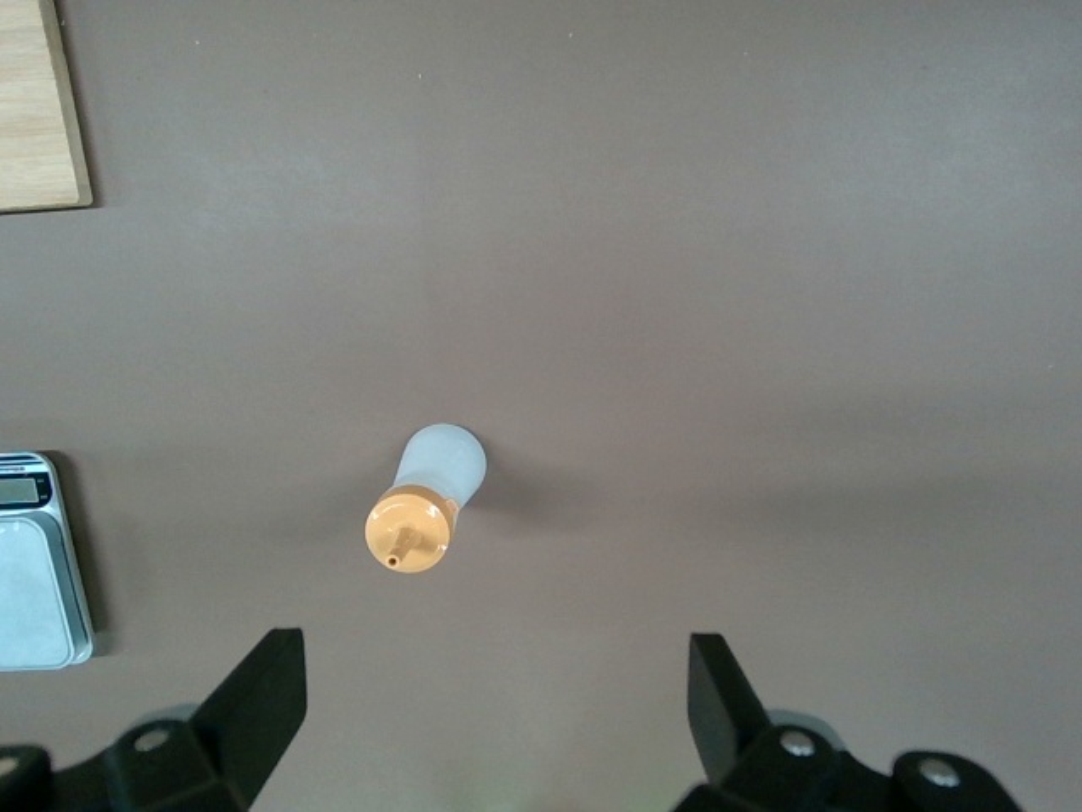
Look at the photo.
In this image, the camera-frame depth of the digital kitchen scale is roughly 0.573 metres.
